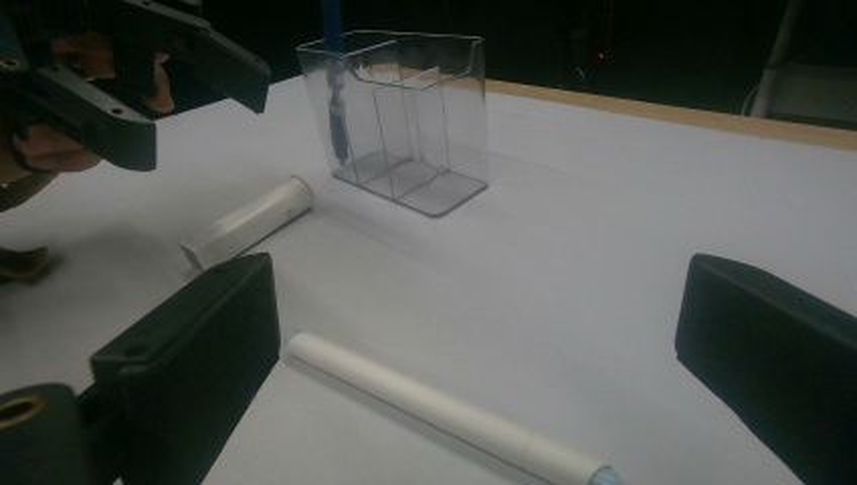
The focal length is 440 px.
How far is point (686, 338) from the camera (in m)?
0.088
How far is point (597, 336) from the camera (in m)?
0.196
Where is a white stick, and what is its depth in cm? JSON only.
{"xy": [560, 465], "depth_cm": 13.9}
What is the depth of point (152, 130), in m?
0.162
